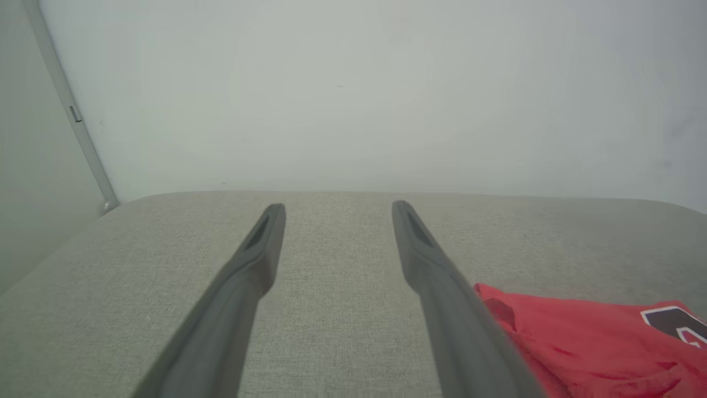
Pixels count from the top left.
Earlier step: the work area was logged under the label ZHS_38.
Query: distance from camera to the spot at pixel 278,112? (in cm) Return JSON.
Result: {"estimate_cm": 58.1}
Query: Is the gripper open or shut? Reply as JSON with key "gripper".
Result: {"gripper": "open"}
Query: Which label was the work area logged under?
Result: The work area was logged under the label ZHS_38.
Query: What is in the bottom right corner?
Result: Red cloth with a dark, white-edged patch
Query: Judging from the image, how far is the garment near 579,338 from the spot at pixel 337,93? (in cm) Return JSON.
Result: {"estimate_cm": 52.2}
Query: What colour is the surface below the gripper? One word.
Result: Grey
